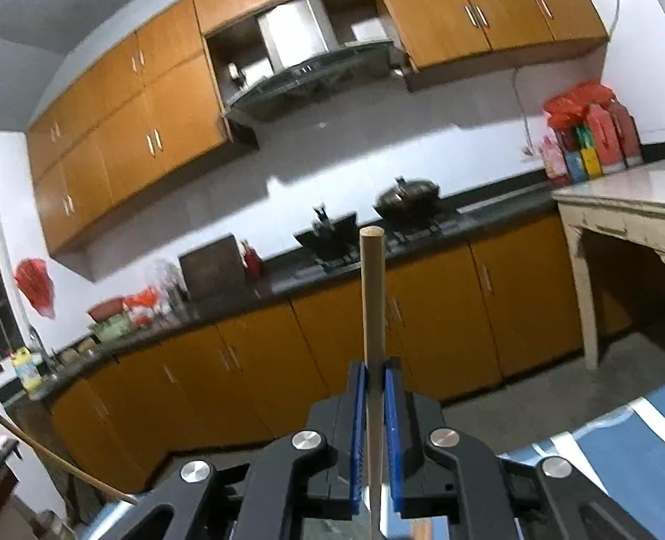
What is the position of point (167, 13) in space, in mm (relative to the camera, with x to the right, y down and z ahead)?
(-1005, -1465, 1531)

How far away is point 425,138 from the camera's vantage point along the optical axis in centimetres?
183.9

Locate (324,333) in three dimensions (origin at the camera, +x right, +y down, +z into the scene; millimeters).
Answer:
(-38, 270, 1526)

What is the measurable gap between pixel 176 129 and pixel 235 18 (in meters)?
0.661

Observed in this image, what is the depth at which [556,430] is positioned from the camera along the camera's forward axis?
1.061 meters

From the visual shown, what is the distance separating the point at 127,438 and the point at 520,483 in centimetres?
215.6

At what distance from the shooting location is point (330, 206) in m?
1.997

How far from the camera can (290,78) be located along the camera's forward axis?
4.790 ft

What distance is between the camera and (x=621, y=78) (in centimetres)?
126.4

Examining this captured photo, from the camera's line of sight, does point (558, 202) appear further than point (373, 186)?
No

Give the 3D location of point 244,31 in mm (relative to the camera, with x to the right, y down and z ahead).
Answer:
(-522, -1307, 1645)

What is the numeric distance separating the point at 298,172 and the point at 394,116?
623mm

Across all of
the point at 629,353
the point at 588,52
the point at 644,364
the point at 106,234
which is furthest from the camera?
the point at 106,234

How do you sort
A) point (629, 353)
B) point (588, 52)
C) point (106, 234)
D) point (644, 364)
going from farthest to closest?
point (106, 234) → point (588, 52) → point (629, 353) → point (644, 364)

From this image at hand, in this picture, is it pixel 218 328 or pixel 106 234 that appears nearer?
pixel 218 328

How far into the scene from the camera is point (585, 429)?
1.210ft

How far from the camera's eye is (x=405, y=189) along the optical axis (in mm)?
1554

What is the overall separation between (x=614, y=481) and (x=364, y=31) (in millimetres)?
2222

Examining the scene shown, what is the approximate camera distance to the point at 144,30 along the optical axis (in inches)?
61.81

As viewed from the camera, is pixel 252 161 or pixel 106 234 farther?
pixel 106 234

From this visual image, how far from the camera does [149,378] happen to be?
5.769ft

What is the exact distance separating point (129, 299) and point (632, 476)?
8.562 ft

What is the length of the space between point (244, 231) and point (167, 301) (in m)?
0.721
